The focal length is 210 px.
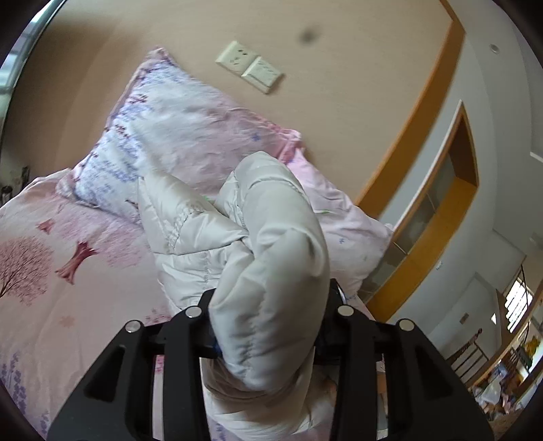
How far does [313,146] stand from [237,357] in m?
0.63

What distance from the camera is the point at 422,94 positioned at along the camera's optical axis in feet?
1.97

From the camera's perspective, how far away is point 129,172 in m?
0.34

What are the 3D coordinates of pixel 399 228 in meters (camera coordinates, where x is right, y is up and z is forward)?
(0.605, -0.020, 0.881)

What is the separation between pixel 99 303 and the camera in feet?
0.61

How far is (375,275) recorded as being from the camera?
1.79 meters

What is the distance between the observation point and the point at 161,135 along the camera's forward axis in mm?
364

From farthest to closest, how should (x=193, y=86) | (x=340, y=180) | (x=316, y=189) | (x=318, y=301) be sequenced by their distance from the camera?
1. (x=340, y=180)
2. (x=316, y=189)
3. (x=193, y=86)
4. (x=318, y=301)

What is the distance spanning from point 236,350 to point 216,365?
19 mm

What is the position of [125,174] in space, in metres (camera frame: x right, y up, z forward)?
(-0.288, 0.097, 0.334)

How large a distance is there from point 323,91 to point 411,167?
52.4 centimetres

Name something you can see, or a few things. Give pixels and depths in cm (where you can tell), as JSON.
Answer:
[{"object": "socket plate", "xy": [252, 69], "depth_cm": 44.9}, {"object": "pink floral duvet", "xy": [51, 271]}, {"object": "shelf niche", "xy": [438, 204]}, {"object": "jacket", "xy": [272, 258]}]

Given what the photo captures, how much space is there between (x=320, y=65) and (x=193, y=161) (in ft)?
1.53

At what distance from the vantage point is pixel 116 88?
33.1 centimetres

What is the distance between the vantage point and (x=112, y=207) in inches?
12.93

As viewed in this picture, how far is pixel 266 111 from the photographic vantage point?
52.2 cm

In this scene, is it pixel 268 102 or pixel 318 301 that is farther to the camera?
pixel 268 102

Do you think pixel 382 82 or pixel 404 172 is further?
pixel 404 172
